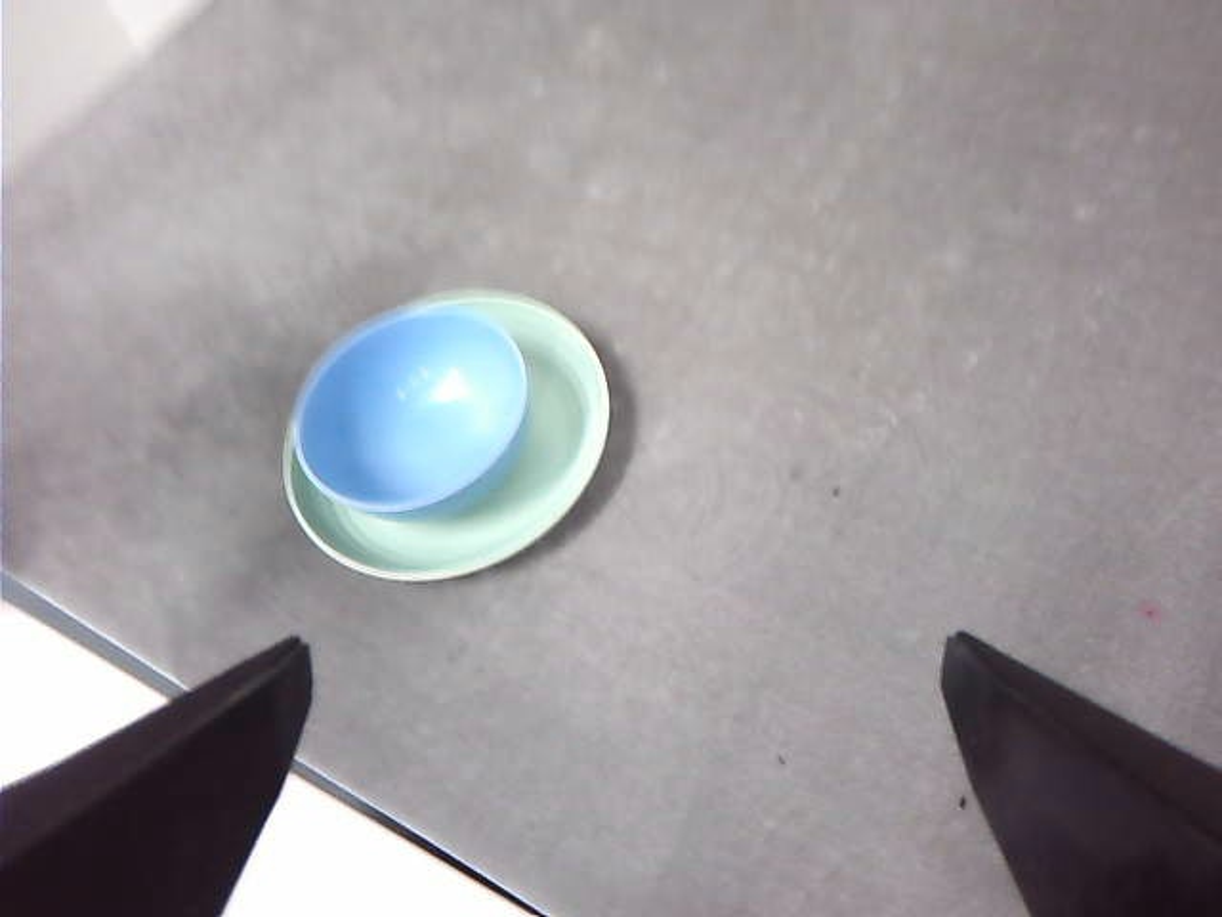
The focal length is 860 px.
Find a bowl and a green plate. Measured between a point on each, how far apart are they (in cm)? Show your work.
Bowl: at (409, 409), depth ≈ 53.6 cm
Green plate: at (422, 549), depth ≈ 50.1 cm
Offset across the image ≈ 8.5 cm
Depth offset = 53.6 - 50.1 = 3.5 cm
Straight-line distance = √(offset across the image² + depth offset²) = √(8.5² + 3.5²) = 9.2 cm
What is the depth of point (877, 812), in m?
0.393
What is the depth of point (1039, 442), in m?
0.473
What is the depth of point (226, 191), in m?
0.698
